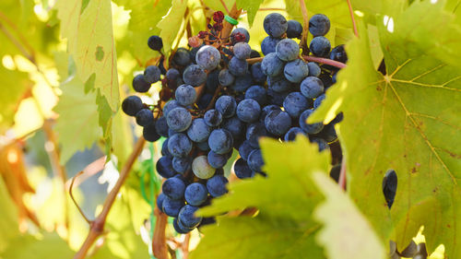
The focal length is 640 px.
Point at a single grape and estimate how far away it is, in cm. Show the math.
Position in the image: (296, 104)
Edges: (283, 107), (311, 100)
Span in the image = √((311 - 283)² + (107 - 100)²) = 29 px
Real span ≈ 1.5 cm
Depth = focal length · real span / span in the image = 640 · 1.5 / 29 = 33.1 cm
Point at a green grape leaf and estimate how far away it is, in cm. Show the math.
Position in the image: (274, 207)
Edges: (224, 257), (322, 152)
Span in the image = √((322 - 224)² + (257 - 152)²) = 144 px
Real span ≈ 6.7 cm
Depth = focal length · real span / span in the image = 640 · 6.7 / 144 = 29.8 cm
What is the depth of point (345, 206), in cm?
25.7
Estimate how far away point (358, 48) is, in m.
0.30
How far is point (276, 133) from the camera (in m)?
0.33
